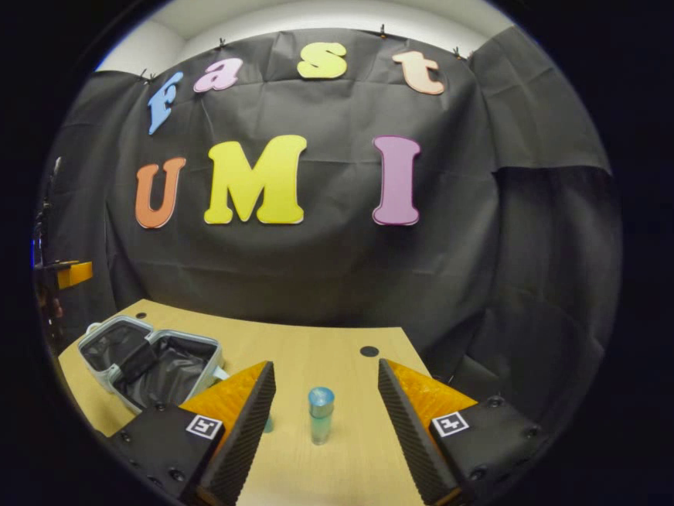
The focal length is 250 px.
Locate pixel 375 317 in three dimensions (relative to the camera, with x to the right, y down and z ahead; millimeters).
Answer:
(140, 258, 878)

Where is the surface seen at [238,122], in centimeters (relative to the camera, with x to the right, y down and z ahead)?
(-34.5, -55.5, 77.0)

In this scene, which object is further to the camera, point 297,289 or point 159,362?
point 297,289

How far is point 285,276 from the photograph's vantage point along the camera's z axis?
2.733ft

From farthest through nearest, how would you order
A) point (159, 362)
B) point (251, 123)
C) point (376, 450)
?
point (251, 123), point (159, 362), point (376, 450)

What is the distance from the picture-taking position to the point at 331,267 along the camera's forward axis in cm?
83.1

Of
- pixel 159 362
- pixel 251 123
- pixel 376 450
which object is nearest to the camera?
pixel 376 450

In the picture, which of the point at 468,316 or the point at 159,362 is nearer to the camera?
the point at 159,362

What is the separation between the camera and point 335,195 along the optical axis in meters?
0.797

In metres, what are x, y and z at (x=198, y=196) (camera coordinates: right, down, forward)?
(-0.492, -0.243, 0.801)

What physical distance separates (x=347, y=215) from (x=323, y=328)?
42.7 centimetres

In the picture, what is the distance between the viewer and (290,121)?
775 mm

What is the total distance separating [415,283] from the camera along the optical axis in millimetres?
871

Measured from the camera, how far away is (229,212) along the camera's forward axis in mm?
811

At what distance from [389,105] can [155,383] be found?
1176 millimetres

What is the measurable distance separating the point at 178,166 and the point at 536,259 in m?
1.405

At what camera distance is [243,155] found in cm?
79.3

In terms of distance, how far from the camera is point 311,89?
2.478ft

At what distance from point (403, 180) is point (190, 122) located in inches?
34.20

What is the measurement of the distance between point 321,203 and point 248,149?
1.146 feet

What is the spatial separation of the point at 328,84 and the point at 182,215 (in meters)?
0.777

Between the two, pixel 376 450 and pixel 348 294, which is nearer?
pixel 376 450

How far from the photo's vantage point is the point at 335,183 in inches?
31.29
